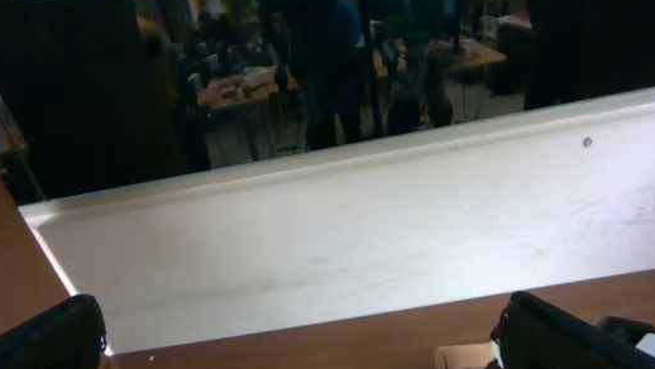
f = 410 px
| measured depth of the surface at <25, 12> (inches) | 27.8 |
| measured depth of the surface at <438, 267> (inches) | 34.5 |
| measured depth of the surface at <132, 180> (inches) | 33.3 |
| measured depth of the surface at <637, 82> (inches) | 32.9 |
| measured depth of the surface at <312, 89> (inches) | 31.8 |
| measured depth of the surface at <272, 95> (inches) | 31.7 |
